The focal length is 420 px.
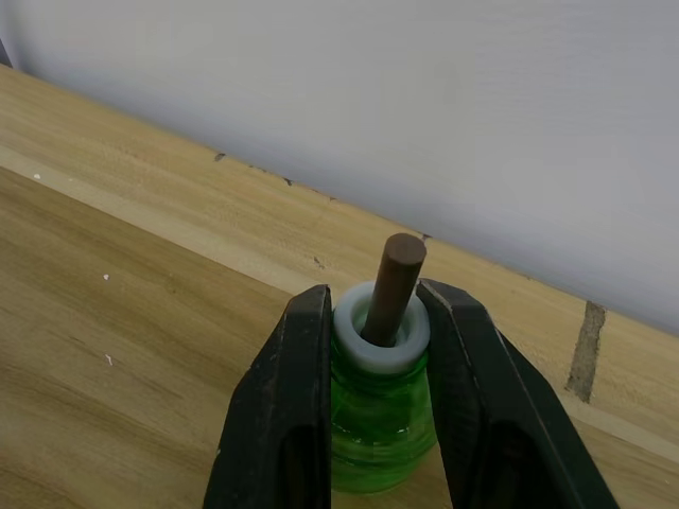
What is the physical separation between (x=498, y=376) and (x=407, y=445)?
0.129ft

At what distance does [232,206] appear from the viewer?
182 mm

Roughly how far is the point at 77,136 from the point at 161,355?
0.125 meters

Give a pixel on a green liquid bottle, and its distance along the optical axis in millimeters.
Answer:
(380,423), 89 millimeters

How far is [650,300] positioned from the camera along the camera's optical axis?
16.4 centimetres

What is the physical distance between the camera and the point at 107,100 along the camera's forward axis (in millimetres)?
213

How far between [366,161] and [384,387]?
11.6 cm

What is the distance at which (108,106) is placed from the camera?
0.215 m

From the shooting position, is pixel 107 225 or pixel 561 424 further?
pixel 107 225

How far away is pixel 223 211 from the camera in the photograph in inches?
7.06

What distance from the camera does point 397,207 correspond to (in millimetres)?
188

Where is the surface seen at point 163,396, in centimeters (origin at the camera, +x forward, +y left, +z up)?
(13.0, 5.6, -4.5)

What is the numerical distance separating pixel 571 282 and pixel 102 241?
192mm

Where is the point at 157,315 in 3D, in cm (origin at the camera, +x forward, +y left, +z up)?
(14.6, 6.5, -2.2)

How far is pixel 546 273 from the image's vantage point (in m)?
0.179

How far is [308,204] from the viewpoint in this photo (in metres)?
0.190

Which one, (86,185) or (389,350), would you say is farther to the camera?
(86,185)

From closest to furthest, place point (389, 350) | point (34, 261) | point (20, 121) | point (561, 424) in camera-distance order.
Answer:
point (561, 424)
point (389, 350)
point (34, 261)
point (20, 121)
